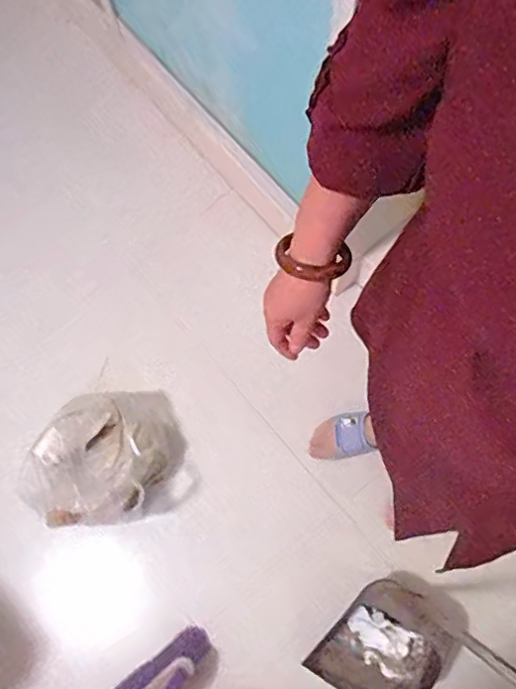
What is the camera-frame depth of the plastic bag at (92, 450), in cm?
121.7
